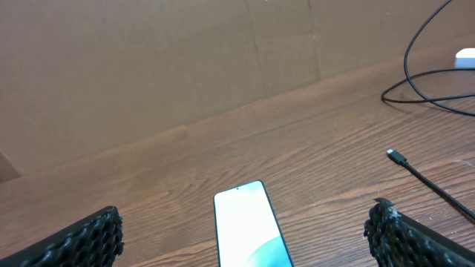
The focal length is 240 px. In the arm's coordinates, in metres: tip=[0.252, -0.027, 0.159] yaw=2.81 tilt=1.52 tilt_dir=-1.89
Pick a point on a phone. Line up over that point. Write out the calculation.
Phone: at (251, 242)
Where the gripper would land: below the picture
Error right in the picture ≈ -0.025 m
Error up in the picture ≈ 0.112 m
Picture right, in the arm's axes = (cos(yaw), sin(yaw)) = (cos(2.81), sin(2.81)) = (-0.946, 0.326)
Picture up, in the arm's axes = (-sin(yaw), cos(yaw)) = (-0.326, -0.946)
Move = error right × picture right + error up × picture up = -0.025 × (-0.946, 0.326) + 0.112 × (-0.326, -0.946) = (-0.013, -0.114) m
Goal = tip + move = (0.252, -0.027) + (-0.013, -0.114) = (0.239, -0.141) m
Length of the move = √((-0.013)² + (-0.114)²) = 0.115 m
Already lined up (within 0.02 m)? 0.115 ≥ 0.02, so no
